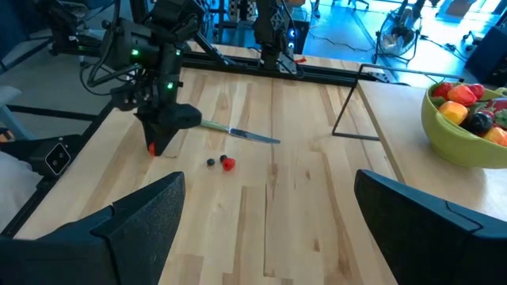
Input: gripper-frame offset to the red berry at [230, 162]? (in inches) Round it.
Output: Left by 2 in, down by 6 in and forward by 14 in.
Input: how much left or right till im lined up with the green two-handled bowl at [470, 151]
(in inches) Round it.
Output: Right by 10 in.
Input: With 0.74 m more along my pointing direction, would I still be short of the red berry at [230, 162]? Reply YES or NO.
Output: NO.
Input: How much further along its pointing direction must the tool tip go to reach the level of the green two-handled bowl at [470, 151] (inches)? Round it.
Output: Approximately 7 in.
